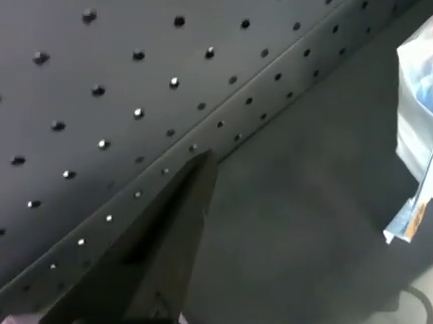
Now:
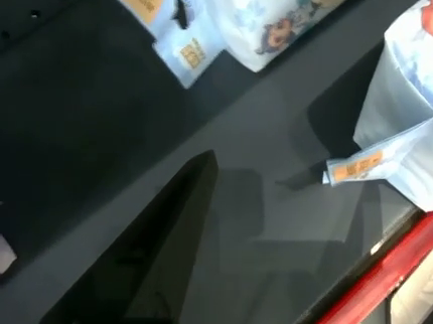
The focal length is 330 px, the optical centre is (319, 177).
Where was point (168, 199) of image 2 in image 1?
on the gripper
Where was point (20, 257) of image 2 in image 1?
out of view
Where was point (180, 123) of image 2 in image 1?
[387, 270]
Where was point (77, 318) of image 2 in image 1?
on the gripper
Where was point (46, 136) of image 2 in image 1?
[247, 269]
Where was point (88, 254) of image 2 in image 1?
out of view
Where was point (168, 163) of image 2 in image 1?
[376, 318]
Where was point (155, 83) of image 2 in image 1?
[356, 218]
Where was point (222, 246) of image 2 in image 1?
out of view
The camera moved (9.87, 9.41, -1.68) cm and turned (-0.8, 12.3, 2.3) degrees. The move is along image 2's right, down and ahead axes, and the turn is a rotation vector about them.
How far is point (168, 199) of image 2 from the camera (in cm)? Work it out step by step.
Same point in image 1: it moves with the camera, so can't triangulate
Estimated depth ≈ 9.7 cm
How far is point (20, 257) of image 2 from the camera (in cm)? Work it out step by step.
Same point in image 1: out of view, so can't triangulate
Estimated depth ≈ 21.2 cm
